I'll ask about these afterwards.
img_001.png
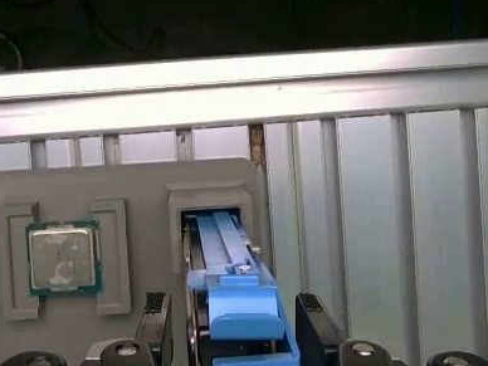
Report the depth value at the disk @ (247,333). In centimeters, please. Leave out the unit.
12.3
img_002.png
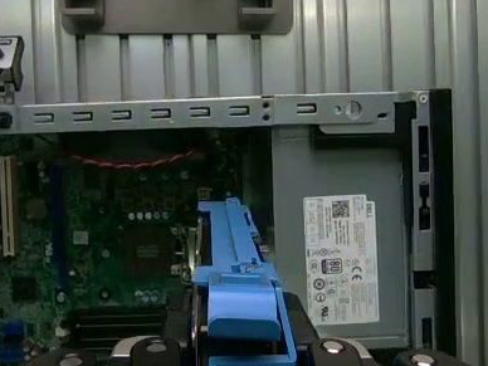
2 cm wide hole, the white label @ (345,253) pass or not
No.
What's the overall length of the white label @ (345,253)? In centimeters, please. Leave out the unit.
7.7
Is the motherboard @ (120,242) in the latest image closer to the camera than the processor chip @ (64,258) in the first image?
No.
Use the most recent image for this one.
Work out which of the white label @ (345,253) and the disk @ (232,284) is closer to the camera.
disk
